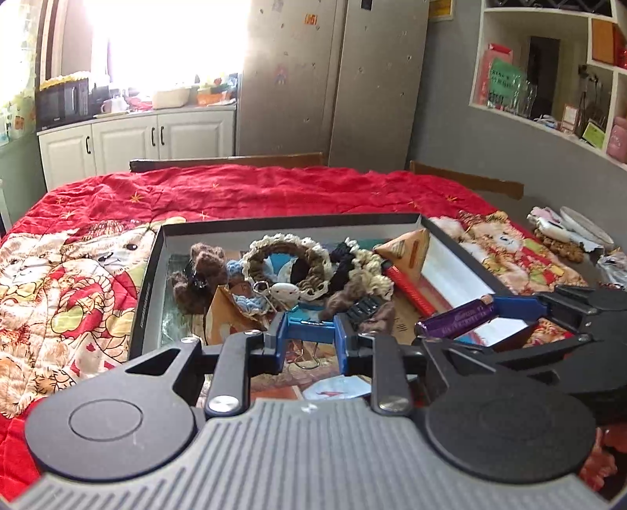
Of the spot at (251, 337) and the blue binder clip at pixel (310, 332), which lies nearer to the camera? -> spot at (251, 337)
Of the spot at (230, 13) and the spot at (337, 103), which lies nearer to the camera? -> spot at (337, 103)
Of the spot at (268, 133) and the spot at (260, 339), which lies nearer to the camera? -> spot at (260, 339)
